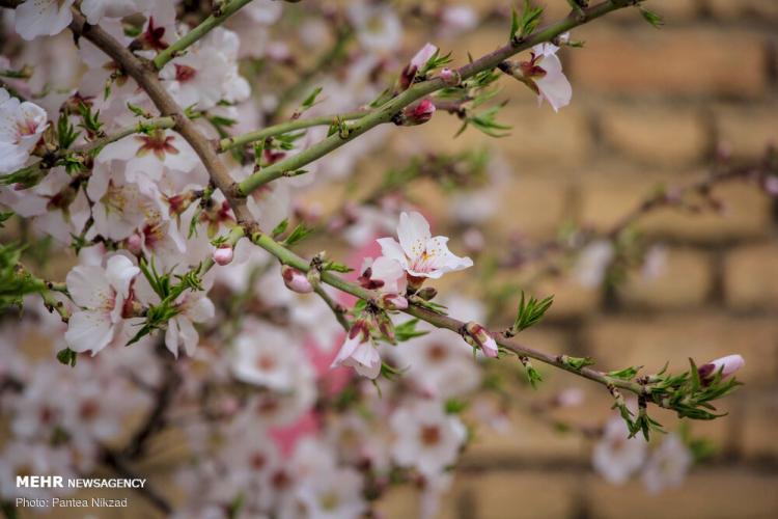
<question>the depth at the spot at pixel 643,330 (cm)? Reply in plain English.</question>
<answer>That's 117.7 centimeters.</answer>
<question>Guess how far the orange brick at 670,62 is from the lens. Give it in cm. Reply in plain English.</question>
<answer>120.8 centimeters, roughly.</answer>
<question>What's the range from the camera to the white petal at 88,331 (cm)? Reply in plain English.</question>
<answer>50.0 centimeters, roughly.</answer>
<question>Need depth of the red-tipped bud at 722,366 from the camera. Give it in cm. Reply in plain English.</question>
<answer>Estimated at 47.5 centimeters.</answer>
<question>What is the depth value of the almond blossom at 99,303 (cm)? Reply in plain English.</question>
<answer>Roughly 50.6 centimeters.</answer>
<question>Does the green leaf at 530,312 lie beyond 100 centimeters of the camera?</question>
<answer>No</answer>
